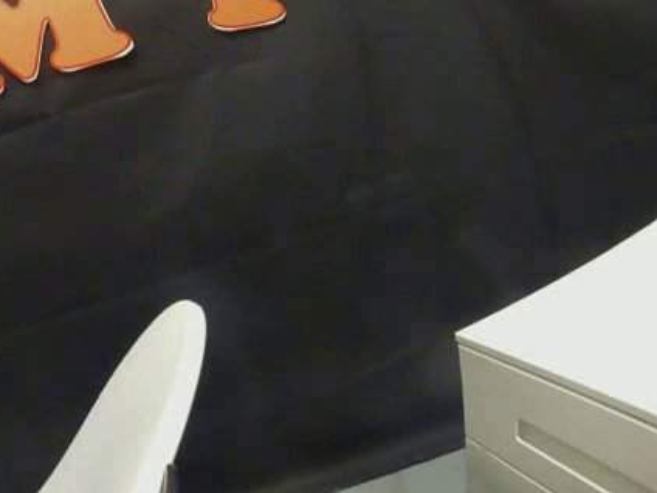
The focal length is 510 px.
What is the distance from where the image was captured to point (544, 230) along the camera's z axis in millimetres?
1199

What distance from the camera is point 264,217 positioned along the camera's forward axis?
967 mm

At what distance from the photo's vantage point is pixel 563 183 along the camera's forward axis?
1.129 meters

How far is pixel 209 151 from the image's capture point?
91.3cm

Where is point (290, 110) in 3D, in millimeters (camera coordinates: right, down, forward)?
(-58, -298, 954)

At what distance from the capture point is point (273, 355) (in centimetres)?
102.3

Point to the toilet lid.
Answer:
[115, 448]

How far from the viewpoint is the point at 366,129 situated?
1013mm

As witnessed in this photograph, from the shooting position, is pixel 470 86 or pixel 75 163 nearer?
pixel 75 163

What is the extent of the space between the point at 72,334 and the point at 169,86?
0.584m

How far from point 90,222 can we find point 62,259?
0.099 metres

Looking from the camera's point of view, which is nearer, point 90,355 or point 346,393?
point 90,355

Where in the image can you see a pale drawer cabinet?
(603,487)

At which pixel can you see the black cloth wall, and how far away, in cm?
[231, 239], 95.3 cm

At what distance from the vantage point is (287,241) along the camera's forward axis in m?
0.991

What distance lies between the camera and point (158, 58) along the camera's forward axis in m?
0.855

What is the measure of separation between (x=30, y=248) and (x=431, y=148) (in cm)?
84.8

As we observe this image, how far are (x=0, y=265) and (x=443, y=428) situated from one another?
1122 mm

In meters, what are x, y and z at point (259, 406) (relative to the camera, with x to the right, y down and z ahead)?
(-0.135, 0.393, 1.037)

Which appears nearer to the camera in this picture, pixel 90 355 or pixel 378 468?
pixel 90 355
